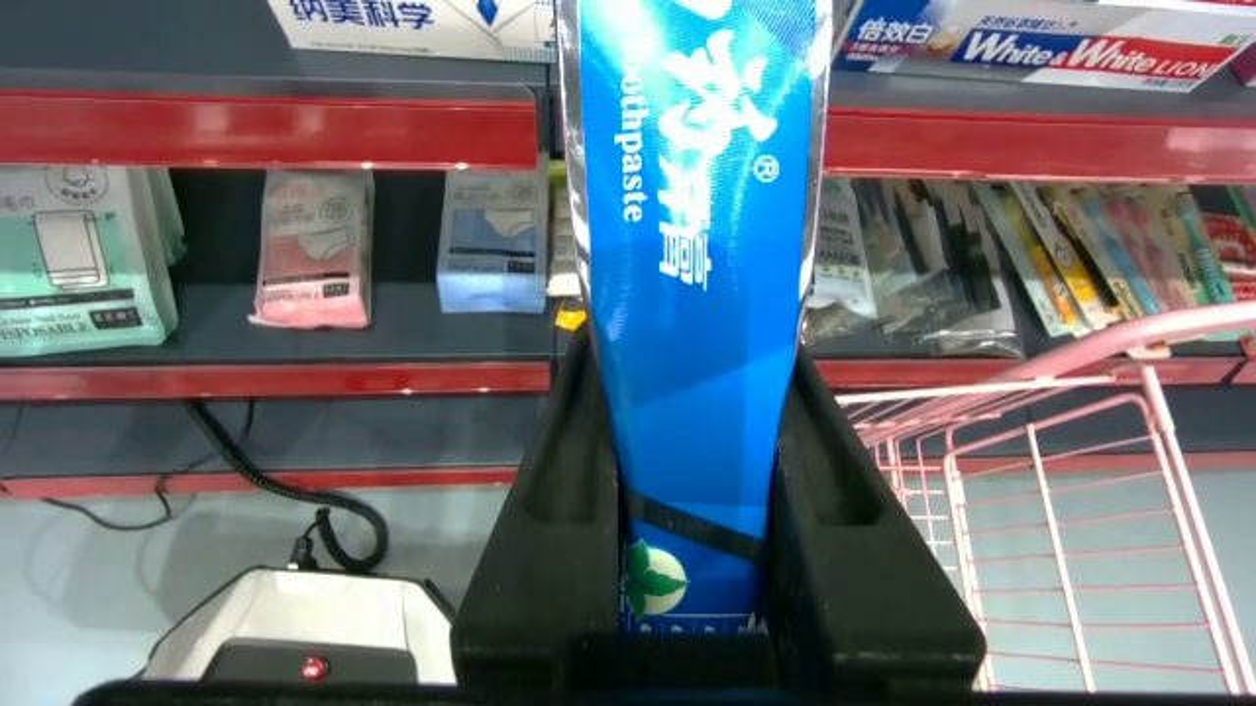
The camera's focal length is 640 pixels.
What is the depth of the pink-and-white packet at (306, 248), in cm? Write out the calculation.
Physical size: about 11.8 cm
Opposite edges: (261, 248), (369, 250)
Size in pixels = sqrt((369 - 261)^2 + (250 - 248)^2) = 108 px
Distance from the camera = focal length * physical size / size in pixels = 640 * 11.8 / 108 = 69.9 cm
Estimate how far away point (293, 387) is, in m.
0.72
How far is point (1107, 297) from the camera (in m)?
0.78
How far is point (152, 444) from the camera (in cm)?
101.5
